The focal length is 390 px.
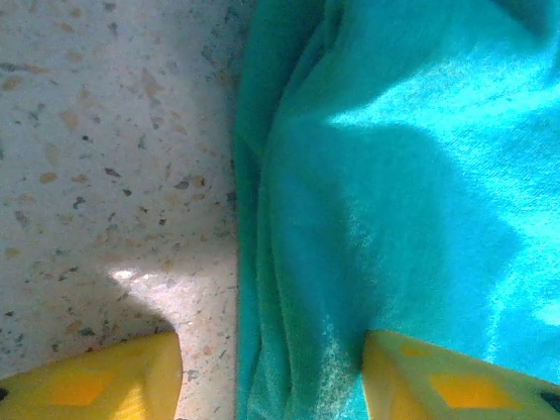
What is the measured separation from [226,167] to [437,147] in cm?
4.4

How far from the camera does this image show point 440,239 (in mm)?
93

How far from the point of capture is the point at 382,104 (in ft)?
0.233

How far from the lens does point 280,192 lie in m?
0.074

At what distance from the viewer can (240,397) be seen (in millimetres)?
106

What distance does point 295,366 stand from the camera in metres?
0.087

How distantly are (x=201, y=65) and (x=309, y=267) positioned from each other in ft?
0.143

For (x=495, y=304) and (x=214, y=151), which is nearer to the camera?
(x=214, y=151)

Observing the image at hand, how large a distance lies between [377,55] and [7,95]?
0.059 metres

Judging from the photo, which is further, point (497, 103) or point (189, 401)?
point (189, 401)

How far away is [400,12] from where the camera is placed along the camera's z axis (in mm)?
65

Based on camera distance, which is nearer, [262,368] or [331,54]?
[331,54]

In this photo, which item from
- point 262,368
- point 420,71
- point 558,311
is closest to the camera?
point 420,71

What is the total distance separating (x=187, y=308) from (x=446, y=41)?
7.4 centimetres

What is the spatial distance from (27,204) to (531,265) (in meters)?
0.118

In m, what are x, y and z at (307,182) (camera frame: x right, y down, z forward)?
(0.005, -0.005, 0.075)

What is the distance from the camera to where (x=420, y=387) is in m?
0.066

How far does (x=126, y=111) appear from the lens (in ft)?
0.217

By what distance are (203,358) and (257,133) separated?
0.193 ft

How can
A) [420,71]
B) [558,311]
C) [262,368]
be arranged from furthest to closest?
[558,311] > [262,368] > [420,71]

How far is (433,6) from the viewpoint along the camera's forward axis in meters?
0.065

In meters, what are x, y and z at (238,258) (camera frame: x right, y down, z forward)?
(-0.010, 0.011, 0.091)

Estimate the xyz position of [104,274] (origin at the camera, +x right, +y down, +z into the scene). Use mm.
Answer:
(-34, 12, 75)
